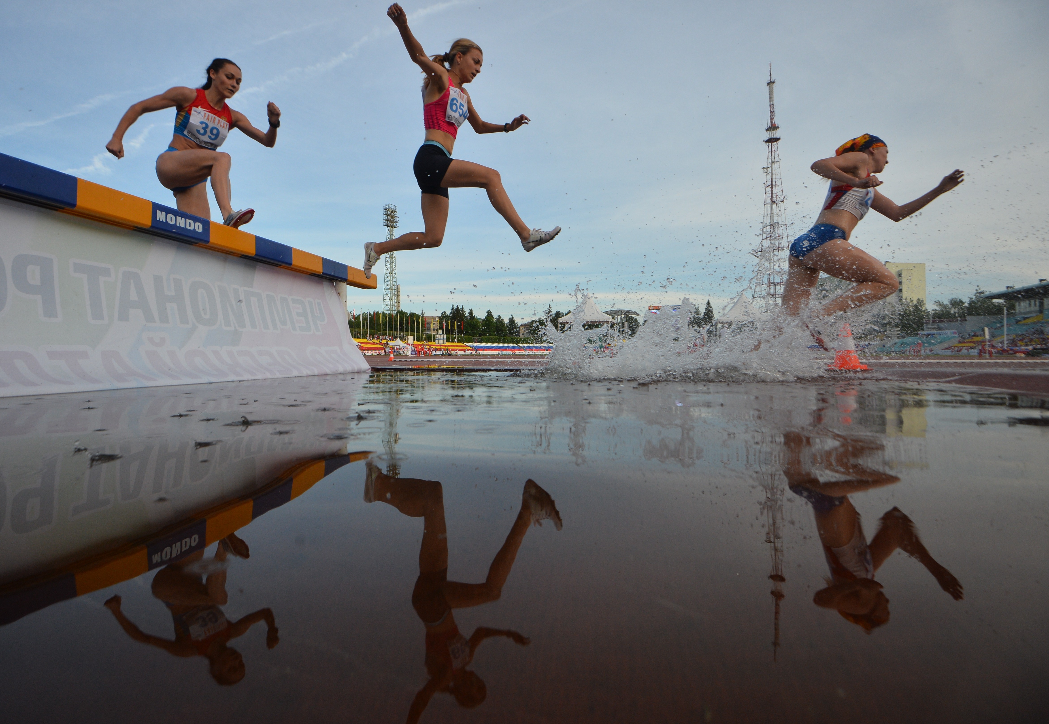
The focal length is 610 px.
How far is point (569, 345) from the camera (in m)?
4.51
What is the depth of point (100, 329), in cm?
338.1
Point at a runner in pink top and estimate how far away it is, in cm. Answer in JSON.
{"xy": [442, 144], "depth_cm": 357.0}
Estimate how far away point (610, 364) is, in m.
4.39
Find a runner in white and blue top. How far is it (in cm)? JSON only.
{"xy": [841, 226], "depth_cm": 410.1}
